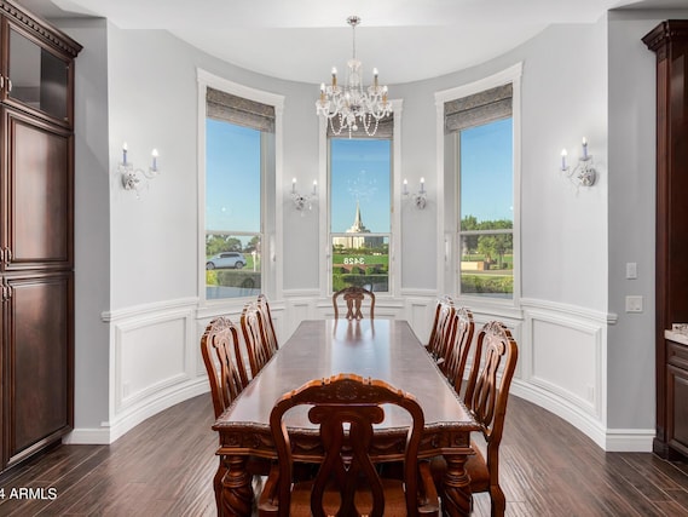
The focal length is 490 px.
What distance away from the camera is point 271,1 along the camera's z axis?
3.15 m

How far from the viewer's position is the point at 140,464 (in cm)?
322

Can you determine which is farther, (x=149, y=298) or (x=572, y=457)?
(x=149, y=298)

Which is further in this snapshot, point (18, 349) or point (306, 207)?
point (306, 207)

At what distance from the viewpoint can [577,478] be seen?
2906mm

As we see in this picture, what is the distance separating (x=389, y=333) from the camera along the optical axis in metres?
3.66

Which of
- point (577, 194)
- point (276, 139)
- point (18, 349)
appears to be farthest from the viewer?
point (276, 139)

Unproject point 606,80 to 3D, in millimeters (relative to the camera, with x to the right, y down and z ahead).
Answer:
(1851, -1254, 3365)

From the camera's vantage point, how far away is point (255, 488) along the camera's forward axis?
285cm

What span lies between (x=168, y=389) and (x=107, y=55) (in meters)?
2.80

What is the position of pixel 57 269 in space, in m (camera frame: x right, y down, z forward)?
(-1.99, 0.08, 3.43)

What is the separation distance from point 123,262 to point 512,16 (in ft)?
11.0

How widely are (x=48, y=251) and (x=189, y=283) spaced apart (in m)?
1.50

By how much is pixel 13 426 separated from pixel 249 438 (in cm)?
217

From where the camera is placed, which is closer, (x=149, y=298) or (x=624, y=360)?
(x=624, y=360)

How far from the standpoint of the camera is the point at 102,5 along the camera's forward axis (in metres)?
3.27

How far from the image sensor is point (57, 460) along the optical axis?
3288 millimetres

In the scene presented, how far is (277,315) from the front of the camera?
5.53m

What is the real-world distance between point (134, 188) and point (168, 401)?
6.26 ft

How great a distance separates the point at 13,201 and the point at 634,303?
4111 millimetres

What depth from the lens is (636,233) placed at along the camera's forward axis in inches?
131

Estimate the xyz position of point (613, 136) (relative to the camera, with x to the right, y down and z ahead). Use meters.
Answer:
(1.89, -0.86, 3.34)

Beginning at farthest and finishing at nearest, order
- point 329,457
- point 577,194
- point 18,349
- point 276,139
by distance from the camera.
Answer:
point 276,139, point 577,194, point 18,349, point 329,457
